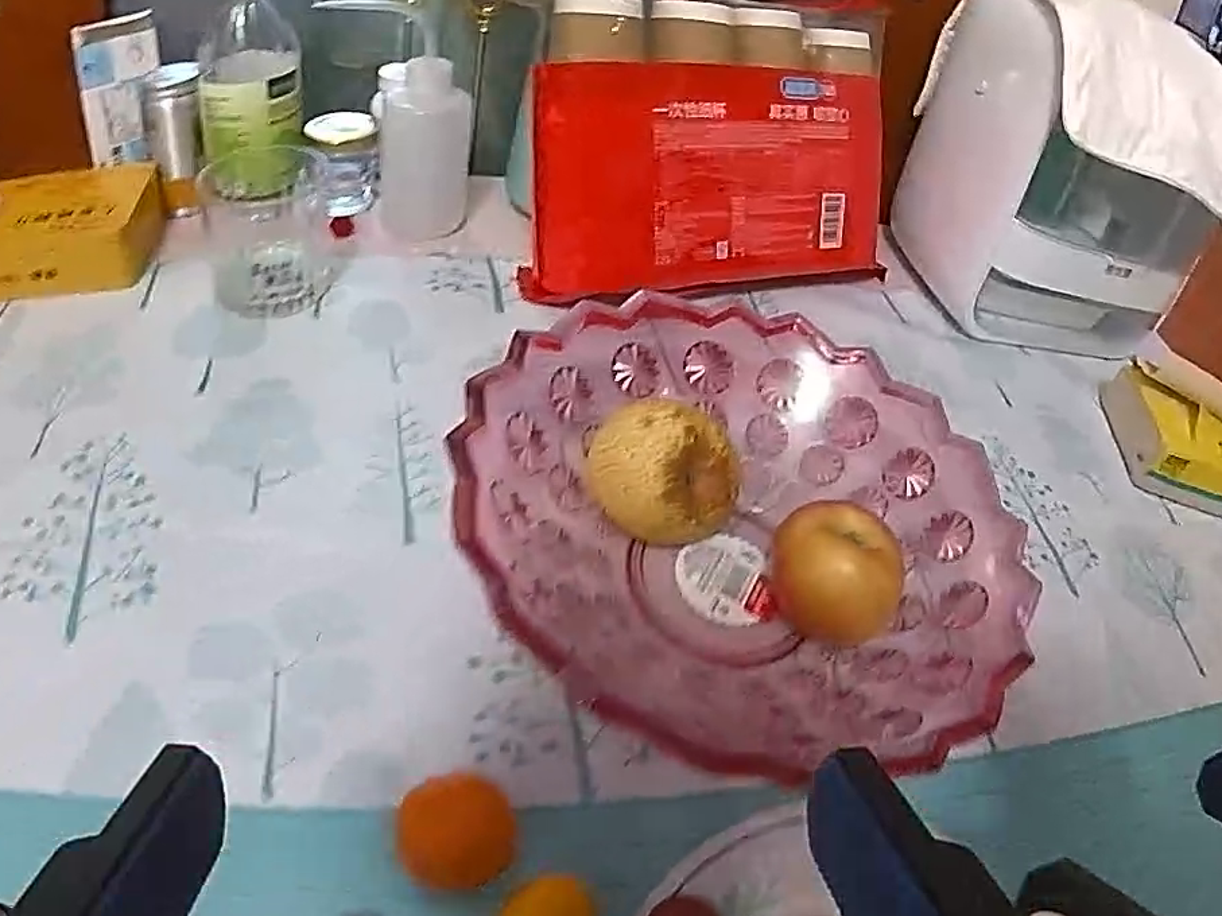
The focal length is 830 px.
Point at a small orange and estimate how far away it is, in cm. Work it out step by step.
Location: (454, 823)
Endpoints: (395, 831), (516, 831)
Size in the image = 516 - 395 = 121 px
Physical size: about 4.2 cm
Depth = focal length * physical size / size in the image = 830 * 4.2 / 121 = 28.8 cm
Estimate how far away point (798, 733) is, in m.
0.306
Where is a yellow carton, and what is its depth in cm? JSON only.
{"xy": [1180, 453], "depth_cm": 44.8}
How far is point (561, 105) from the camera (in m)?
0.435
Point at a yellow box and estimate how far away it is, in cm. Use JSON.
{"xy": [57, 233], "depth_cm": 46.4}
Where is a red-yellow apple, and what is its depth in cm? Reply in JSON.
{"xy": [835, 555], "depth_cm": 33.4}
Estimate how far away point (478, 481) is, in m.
0.338
